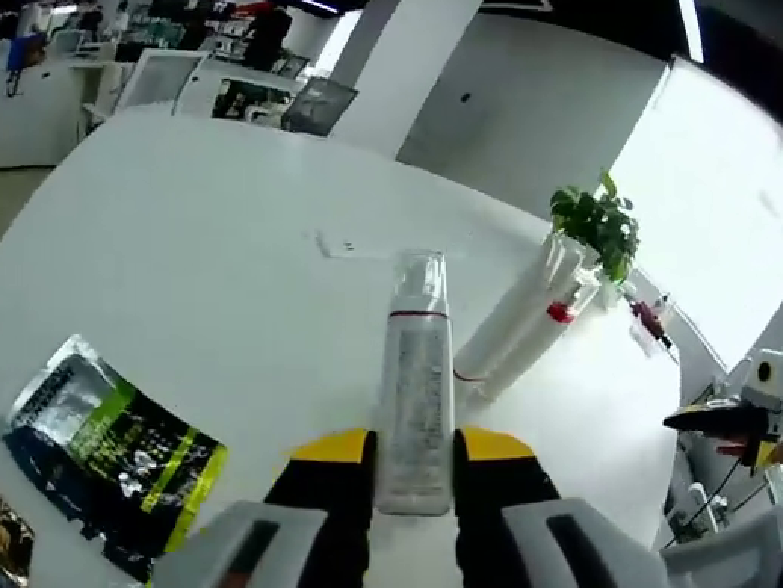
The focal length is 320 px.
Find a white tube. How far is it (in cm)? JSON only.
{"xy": [414, 460], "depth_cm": 9.5}
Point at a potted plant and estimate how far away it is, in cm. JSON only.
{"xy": [599, 221], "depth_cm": 85.4}
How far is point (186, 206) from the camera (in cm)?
34.2
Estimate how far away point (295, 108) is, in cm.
176.6
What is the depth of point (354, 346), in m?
0.303
